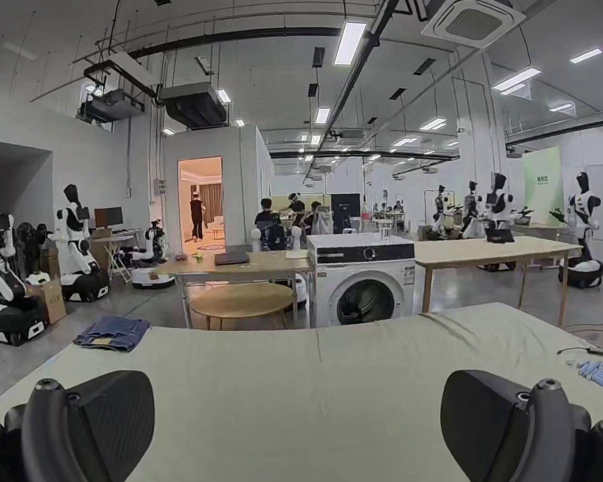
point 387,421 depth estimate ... 0.52 m
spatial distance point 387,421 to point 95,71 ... 5.40 m
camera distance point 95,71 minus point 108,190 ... -1.73 m
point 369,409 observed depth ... 0.57 m
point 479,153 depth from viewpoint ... 5.51 m
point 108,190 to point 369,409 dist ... 6.12 m
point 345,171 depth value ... 7.73 m
